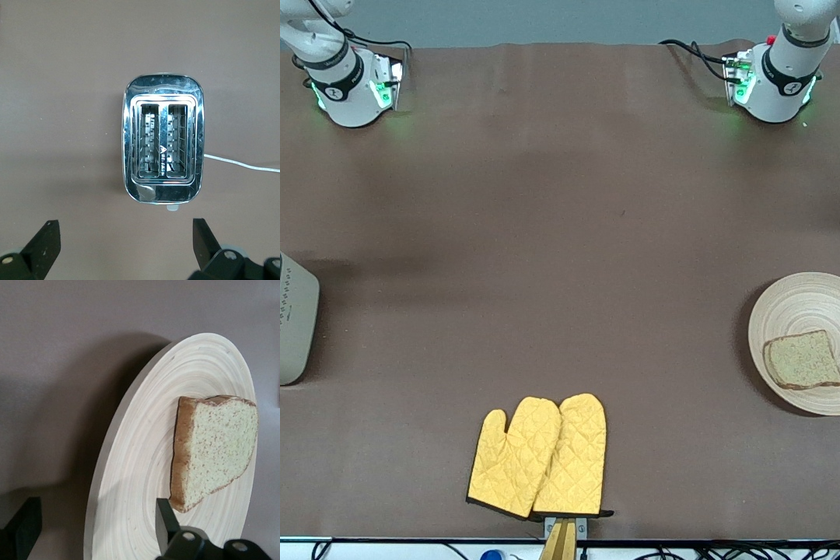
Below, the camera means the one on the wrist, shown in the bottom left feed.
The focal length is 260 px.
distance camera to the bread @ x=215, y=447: 289 millimeters
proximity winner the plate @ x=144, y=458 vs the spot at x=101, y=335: the spot at x=101, y=335
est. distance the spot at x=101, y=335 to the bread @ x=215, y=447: 173 millimeters
